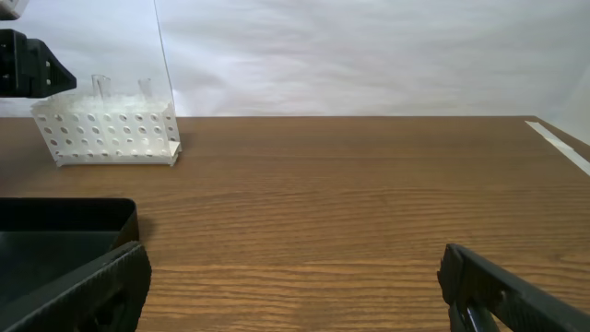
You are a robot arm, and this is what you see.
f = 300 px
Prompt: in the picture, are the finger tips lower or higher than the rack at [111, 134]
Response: lower

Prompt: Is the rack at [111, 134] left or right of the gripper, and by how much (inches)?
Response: left by 11.1

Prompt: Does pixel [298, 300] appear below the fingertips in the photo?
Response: yes

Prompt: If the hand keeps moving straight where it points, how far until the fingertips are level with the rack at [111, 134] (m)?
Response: 0.297

